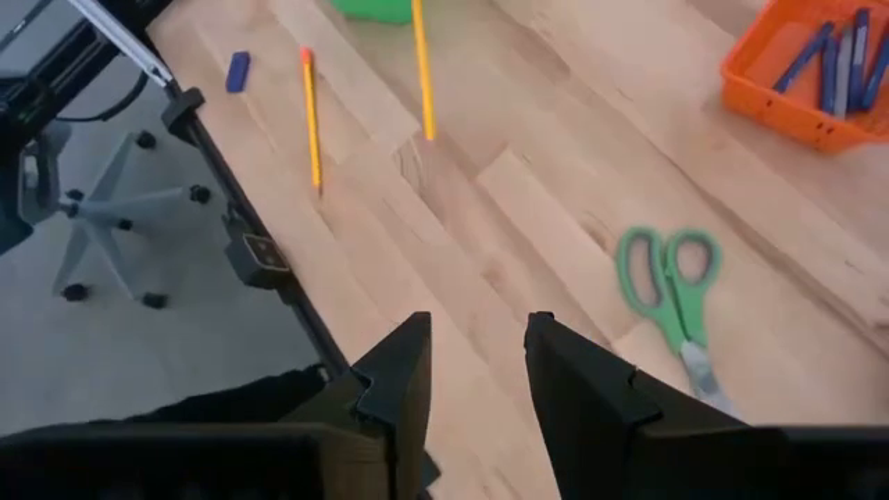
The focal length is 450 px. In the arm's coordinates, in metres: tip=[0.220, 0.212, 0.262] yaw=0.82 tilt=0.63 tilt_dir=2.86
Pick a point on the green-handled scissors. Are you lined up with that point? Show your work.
Green-handled scissors: at (674, 311)
Where the gripper would land, going straight down: (563, 339)
Offset right in the picture ≈ 0.085 m
Offset up in the picture ≈ 0.020 m
Picture right, in the arm's axes = (cos(yaw), sin(yaw)) = (cos(0.82), sin(0.82)) = (0.682, 0.731)
Picture up, in the arm's axes = (-sin(yaw), cos(yaw)) = (-0.731, 0.682)
Move = offset right × picture right + offset up × picture up = 0.085 × (0.682, 0.731) + 0.020 × (-0.731, 0.682) = (0.043, 0.076) m
New position = tip + move = (0.220, 0.212) + (0.043, 0.076) = (0.263, 0.288) m
Distance to move = √(0.043² + 0.076²) = 0.087 m
Lined up (within 0.02 m)? 0.087 ≥ 0.02, so no
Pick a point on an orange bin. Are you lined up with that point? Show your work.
Orange bin: at (785, 27)
Where the gripper would land, going straight down: (563, 339)
Offset right in the picture ≈ 0.191 m
Offset up in the picture ≈ 0.252 m
Picture right, in the arm's axes = (cos(yaw), sin(yaw)) = (cos(0.82), sin(0.82)) = (0.682, 0.731)
Picture up, in the arm's axes = (-sin(yaw), cos(yaw)) = (-0.731, 0.682)
Move = offset right × picture right + offset up × picture up = 0.191 × (0.682, 0.731) + 0.252 × (-0.731, 0.682) = (-0.054, 0.311) m
New position = tip + move = (0.220, 0.212) + (-0.054, 0.311) = (0.166, 0.523) m
Distance to move = √((-0.054)² + 0.311²) = 0.316 m
Lined up (within 0.02 m)? 0.316 ≥ 0.02, so no
